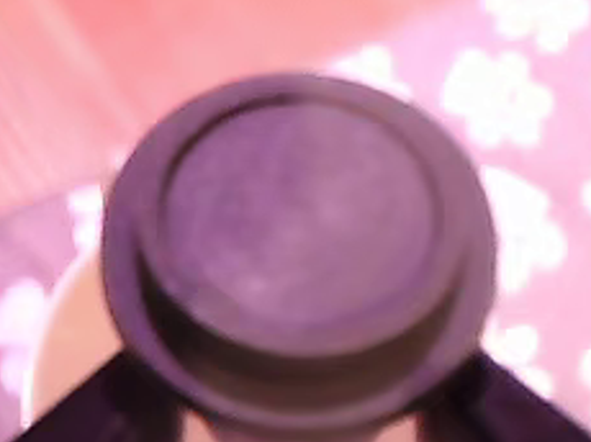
width across the small dark rimmed coffee capsule = 0.034 meters
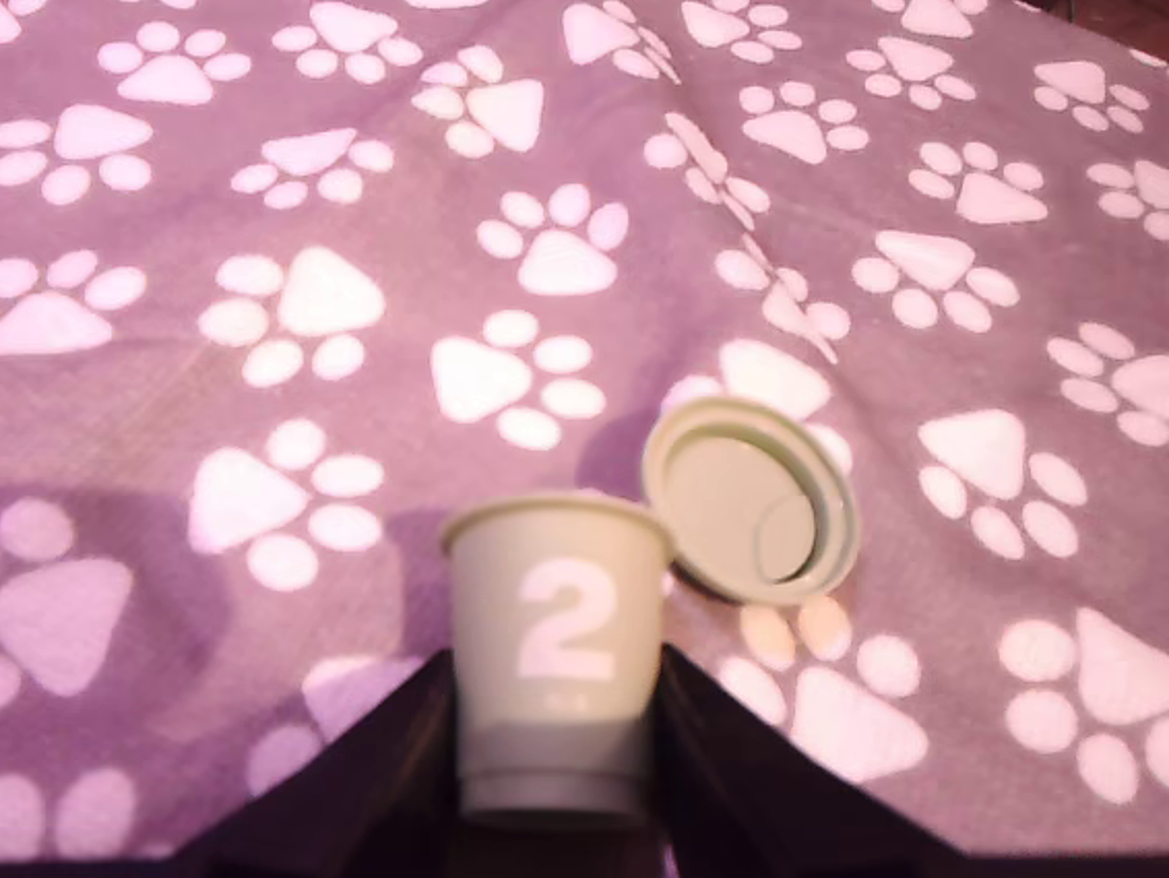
width across the cup = 0.026 meters
